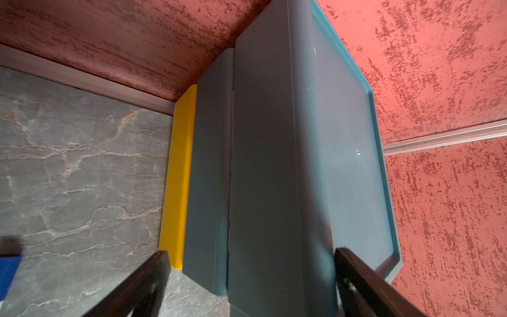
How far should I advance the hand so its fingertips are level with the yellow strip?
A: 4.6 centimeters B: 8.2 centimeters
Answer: B
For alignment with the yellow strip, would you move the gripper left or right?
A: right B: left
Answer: B
